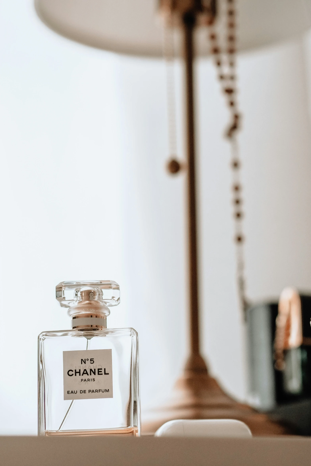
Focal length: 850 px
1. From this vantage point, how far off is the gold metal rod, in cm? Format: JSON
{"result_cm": 84}
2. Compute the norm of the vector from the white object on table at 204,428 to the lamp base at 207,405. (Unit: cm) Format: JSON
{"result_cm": 19}
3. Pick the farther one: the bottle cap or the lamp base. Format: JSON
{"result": "lamp base"}
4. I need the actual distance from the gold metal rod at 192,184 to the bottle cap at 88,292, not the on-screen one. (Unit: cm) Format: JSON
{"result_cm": 31}
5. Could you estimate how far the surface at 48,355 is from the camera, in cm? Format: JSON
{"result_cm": 56}
